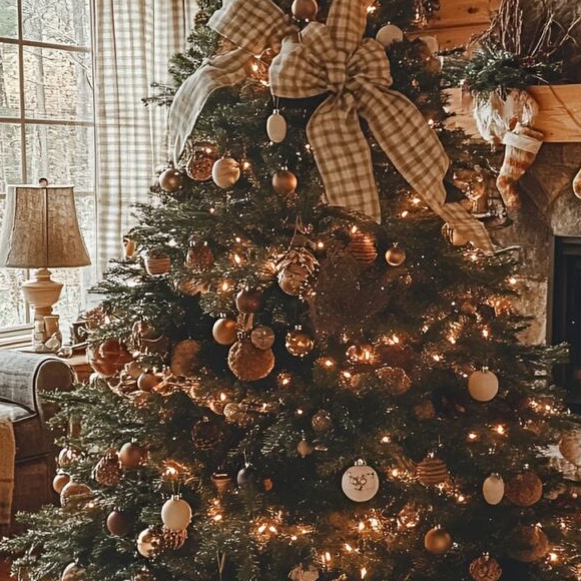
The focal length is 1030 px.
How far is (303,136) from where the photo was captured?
6.91 feet

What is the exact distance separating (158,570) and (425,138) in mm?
1081

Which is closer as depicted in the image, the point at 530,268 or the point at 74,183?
the point at 530,268

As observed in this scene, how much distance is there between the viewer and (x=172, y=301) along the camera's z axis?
2.18 meters

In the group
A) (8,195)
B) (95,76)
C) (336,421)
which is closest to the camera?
(336,421)

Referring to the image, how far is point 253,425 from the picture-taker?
2139mm

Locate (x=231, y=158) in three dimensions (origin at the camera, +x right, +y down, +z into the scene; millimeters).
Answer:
(-118, -266, 2080)

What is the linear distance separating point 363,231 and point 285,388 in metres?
0.35

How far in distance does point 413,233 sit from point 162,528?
792 millimetres

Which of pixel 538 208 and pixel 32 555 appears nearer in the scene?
pixel 32 555

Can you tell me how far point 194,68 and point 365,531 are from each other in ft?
3.40

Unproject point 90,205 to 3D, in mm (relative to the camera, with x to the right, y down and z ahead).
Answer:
(-909, -386, 4714)

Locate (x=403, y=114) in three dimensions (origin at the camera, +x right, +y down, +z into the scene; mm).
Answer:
(226, -353, 2058)

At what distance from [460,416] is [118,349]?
739mm

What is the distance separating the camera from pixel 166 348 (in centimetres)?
213

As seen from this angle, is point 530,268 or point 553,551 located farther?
point 530,268

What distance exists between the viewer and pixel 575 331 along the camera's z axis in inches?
149

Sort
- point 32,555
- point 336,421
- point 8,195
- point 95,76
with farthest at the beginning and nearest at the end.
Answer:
point 95,76
point 8,195
point 32,555
point 336,421

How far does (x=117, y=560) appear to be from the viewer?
2.32 metres

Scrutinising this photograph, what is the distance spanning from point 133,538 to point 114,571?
0.08 m

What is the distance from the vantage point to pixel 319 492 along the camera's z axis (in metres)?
2.10

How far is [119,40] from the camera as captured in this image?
14.9 feet

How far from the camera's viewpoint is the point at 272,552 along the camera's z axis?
6.89 feet
